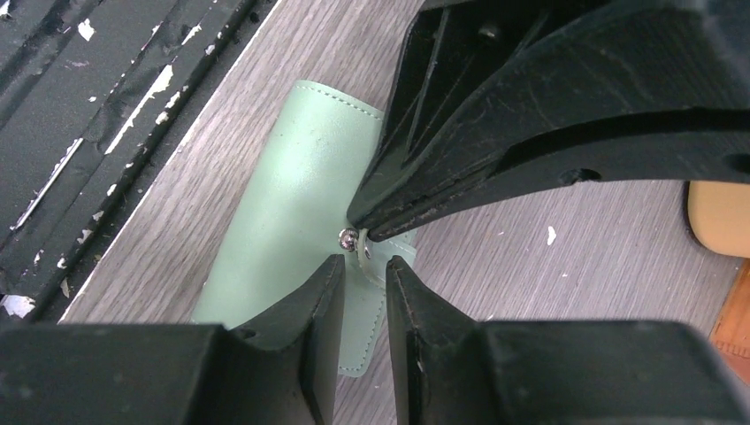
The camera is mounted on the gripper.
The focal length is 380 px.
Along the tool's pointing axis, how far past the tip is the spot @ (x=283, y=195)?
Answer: approximately 2.0 cm
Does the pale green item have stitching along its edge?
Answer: Yes, there is a line of stitching along its edge.
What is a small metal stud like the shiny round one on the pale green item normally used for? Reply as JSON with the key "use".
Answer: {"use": "fastening a flap or strap closed"}
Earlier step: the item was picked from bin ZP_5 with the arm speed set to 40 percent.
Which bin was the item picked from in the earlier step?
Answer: The item was picked from bin ZP_5.
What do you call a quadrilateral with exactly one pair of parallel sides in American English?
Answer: It is called a trapezoid.
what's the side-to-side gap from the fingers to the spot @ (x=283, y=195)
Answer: left by 3.1 cm
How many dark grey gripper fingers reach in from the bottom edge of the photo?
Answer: Two gripper fingers reach in from the bottom edge.
